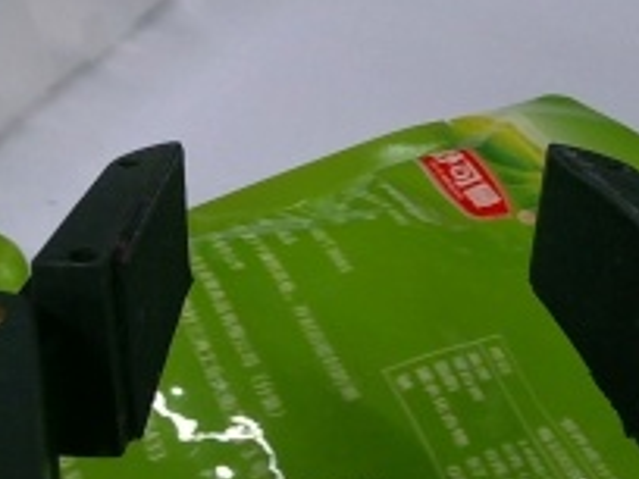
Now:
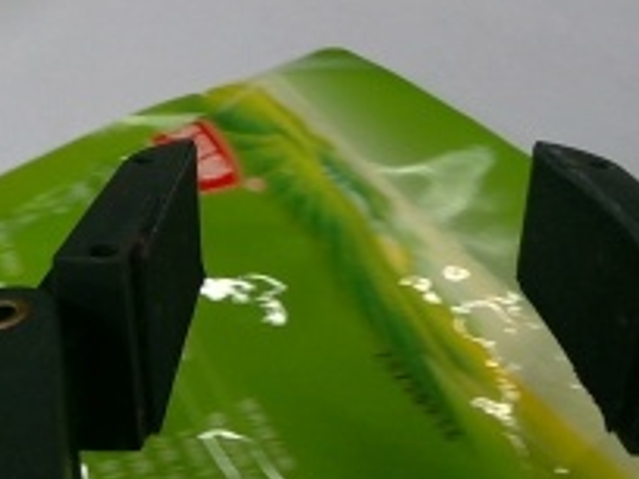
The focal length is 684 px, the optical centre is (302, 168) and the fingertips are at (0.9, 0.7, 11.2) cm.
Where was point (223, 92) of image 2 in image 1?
[470, 124]
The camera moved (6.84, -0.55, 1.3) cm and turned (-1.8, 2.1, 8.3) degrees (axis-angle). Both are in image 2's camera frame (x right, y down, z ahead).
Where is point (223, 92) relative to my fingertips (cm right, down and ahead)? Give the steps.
Match in image 1: (470, 124)
Lens distortion: small
Corrected for the turn = (470, 124) rotated by (1.8, -2.1, -8.3) degrees = (435, 81)
Disparity in x = 435 − 223 = 212 px
Pixels from centre = 435 − 302 = 133 px
Depth = (focal length × move right − pixels from centre × move ahead) / disparity = (684 × 6.84 − 133 × 1.3) / 212 = (4678.56 − 172.9) / 212 = 4505.66 / 212 = 21.3 cm
Right of the camera = (x − centre x) × depth / focal length = (223 − 302) × 21.3 / 684 = -2.5 cm
Down from the camera = (y − centre y) × depth / focal length = (92 − 168) × 21.3 / 684 = -2.4 cm
Offset = (right, down, depth) − fingertips = (-2.5, -2.4, 21.3) − (0.9, 0.7, 11.2) = (-3.4, -3.1, 10.1) cm
Between the fingers? no
